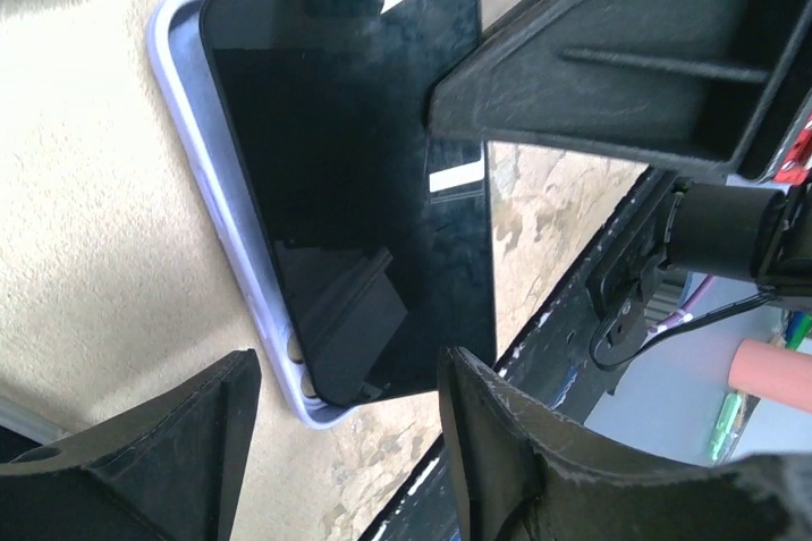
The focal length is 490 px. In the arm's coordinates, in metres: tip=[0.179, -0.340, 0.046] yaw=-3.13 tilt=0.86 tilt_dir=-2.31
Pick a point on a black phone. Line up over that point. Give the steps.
Black phone: pixel (343, 170)
Going straight down, the gripper lands at: (305, 334)
Offset right in the image ~ 0.002 m
Offset up in the image ~ 0.056 m
Image right, in the arm's axes = (cos(yaw), sin(yaw)) = (cos(-3.13), sin(-3.13)) = (-1.000, -0.012)
Image up, in the arm's axes = (-sin(yaw), cos(yaw)) = (0.012, -1.000)
Move = offset right * image right + offset up * image up = 0.002 * (-1.000, -0.012) + 0.056 * (0.012, -1.000) = (-0.001, -0.056) m
Target = tip + move = (0.179, -0.340) + (-0.001, -0.056) = (0.178, -0.396) m
Length of the move = sqrt((-0.001)**2 + (-0.056)**2) = 0.056 m
Lined up before moving (within 0.02 m)? 0.056 >= 0.02, so no
